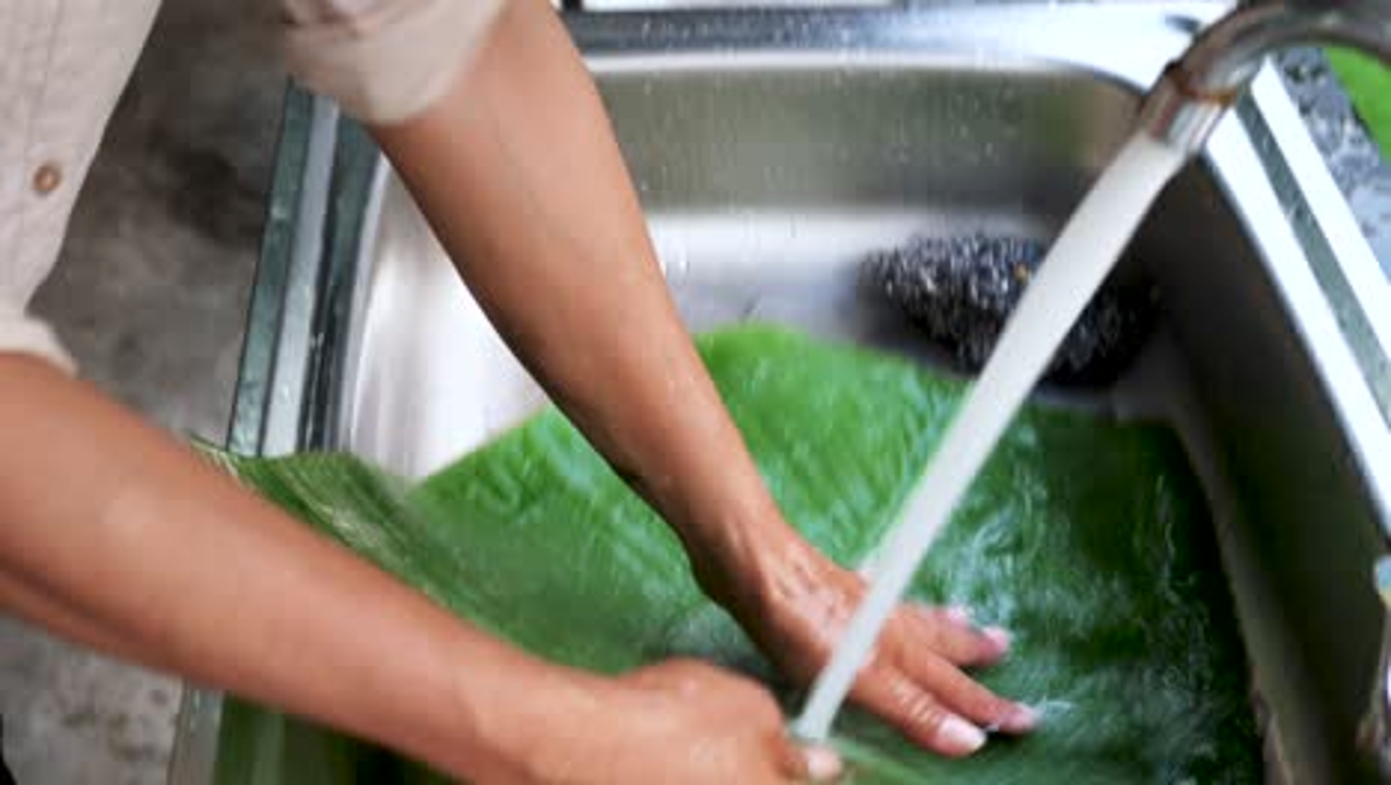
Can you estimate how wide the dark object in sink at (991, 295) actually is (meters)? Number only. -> 0.078
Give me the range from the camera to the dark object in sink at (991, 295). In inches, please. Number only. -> 55.4
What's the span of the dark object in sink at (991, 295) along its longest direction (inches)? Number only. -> 6.3
